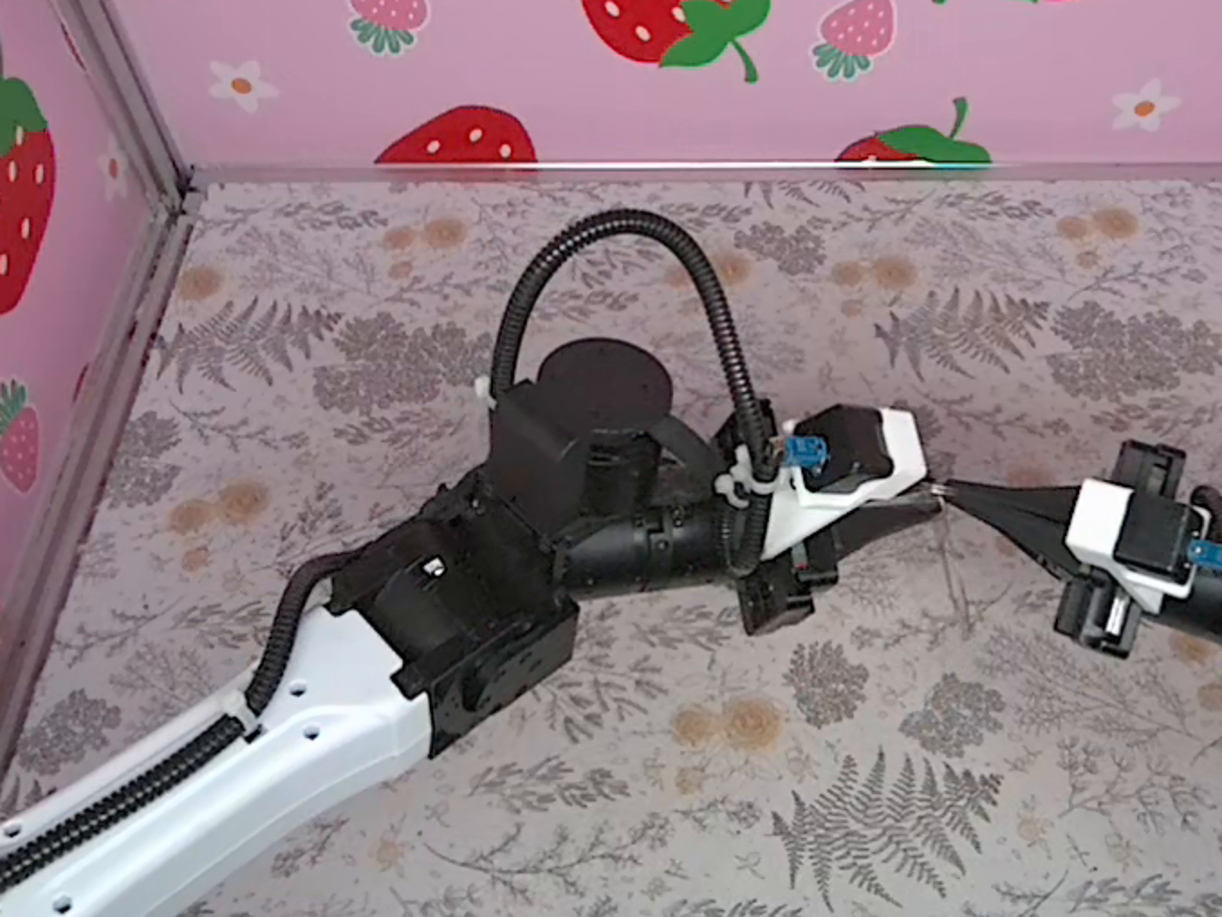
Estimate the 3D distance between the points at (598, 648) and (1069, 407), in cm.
42.8
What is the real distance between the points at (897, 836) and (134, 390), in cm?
70.5
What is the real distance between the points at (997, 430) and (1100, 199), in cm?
29.4
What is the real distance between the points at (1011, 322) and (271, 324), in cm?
64.0
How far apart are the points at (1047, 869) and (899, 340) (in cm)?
43.5
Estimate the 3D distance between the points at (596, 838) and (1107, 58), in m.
0.779
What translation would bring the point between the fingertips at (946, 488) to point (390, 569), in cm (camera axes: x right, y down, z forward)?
-24.8, 1.7, -11.5
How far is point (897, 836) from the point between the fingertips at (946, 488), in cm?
32.8
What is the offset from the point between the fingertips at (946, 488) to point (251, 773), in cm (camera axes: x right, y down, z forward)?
-28.0, 7.6, -18.5
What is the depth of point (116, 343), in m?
1.181
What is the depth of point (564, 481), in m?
0.527
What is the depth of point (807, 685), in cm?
92.8
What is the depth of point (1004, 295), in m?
1.160
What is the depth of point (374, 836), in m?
0.861
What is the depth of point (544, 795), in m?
0.881
